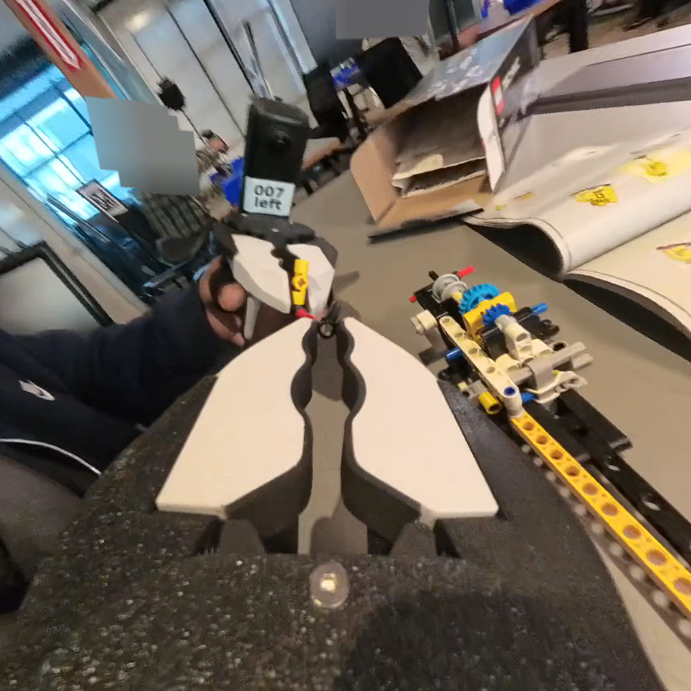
Between pixel (97,517) and pixel (487,97), the one that lies farther from the camera is pixel (487,97).
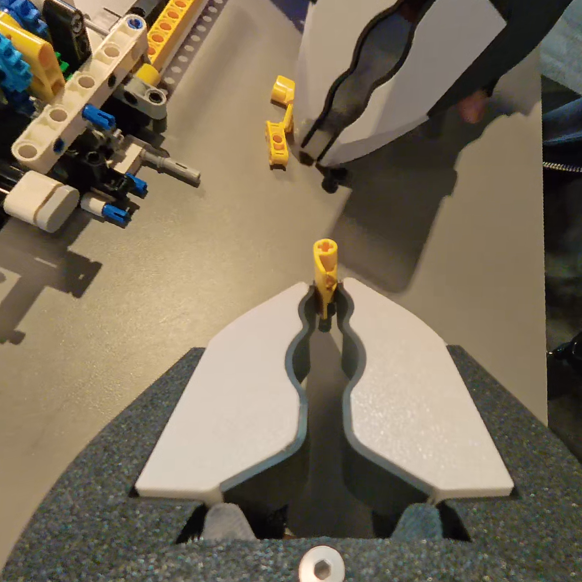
Between pixel (429,131) and pixel (73,230), the one that lies farther from the camera is pixel (429,131).
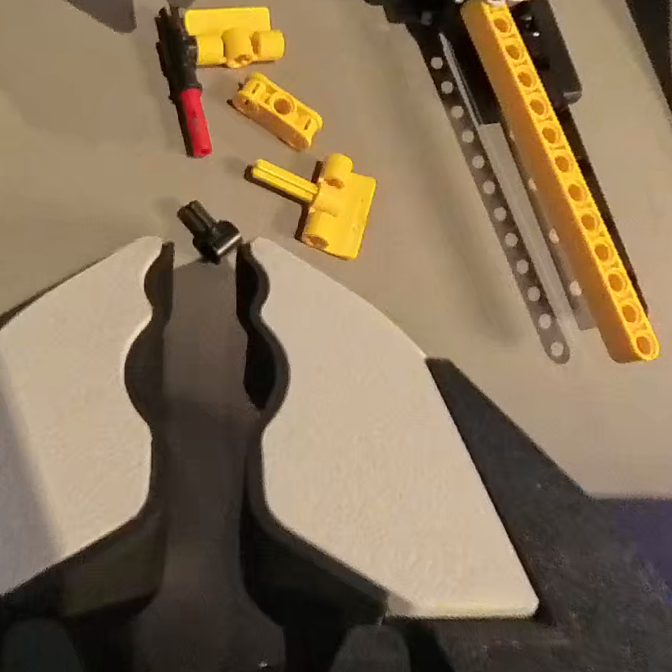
Between pixel (212,479) and pixel (390,301), the one that lies farther from the camera is pixel (390,301).
